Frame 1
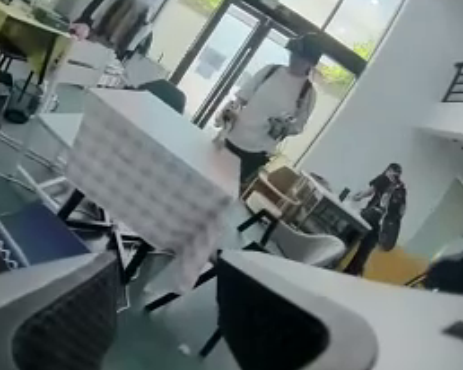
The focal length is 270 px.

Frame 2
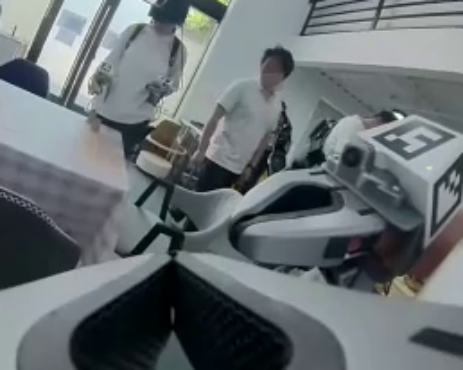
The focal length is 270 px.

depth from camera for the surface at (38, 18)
approx. 2.81 metres
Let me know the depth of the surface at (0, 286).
approx. 0.44 metres
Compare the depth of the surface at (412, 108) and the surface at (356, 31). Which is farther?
the surface at (412, 108)
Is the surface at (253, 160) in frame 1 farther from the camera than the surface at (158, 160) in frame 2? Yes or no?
no
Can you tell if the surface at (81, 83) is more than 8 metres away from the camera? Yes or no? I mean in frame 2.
no
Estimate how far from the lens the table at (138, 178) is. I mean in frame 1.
approx. 0.97 metres
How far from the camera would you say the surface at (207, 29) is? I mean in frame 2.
approx. 3.89 metres
